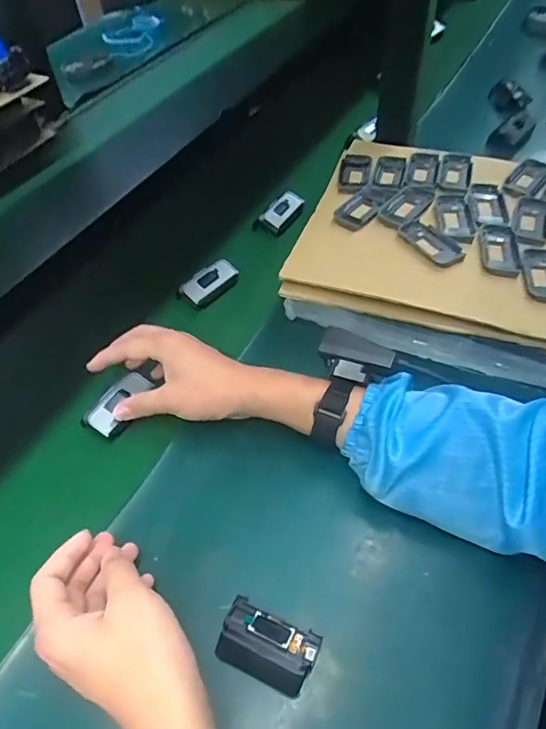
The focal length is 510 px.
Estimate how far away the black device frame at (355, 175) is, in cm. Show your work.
Edge pixels: (353, 154), (353, 192)
Real size ≈ 4.6 cm
Size in the image = 192 − 154 = 38 px
Distance from the camera = focal length × real size ÷ size in the image = 510 × 4.6 ÷ 38 = 61.7 cm
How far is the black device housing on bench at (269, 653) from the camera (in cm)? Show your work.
Edge pixels: (222, 625), (312, 670)
Real size ≈ 7.5 cm
Size in the image = √((312 − 222)² + (670 − 625)²) = 101 px
Distance from the camera = focal length × real size ÷ size in the image = 510 × 7.5 ÷ 101 = 37.9 cm
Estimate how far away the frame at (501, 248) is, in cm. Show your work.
Edge pixels: (498, 226), (499, 276)
Real size ≈ 5.3 cm
Size in the image = √((499 − 498)² + (276 − 226)²) = 50 px
Distance from the camera = focal length × real size ÷ size in the image = 510 × 5.3 ÷ 50 = 54.1 cm
